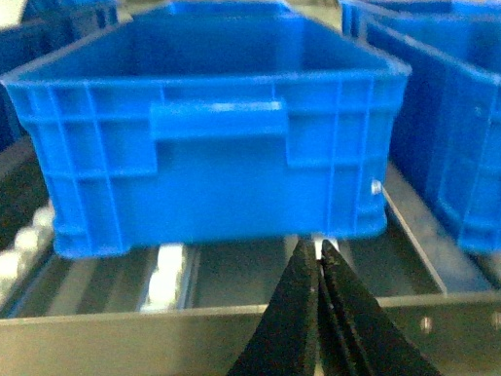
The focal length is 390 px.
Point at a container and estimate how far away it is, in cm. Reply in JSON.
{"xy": [185, 128], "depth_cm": 29.1}
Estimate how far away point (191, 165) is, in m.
0.32
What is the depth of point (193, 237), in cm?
36.0
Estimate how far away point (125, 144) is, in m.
0.31
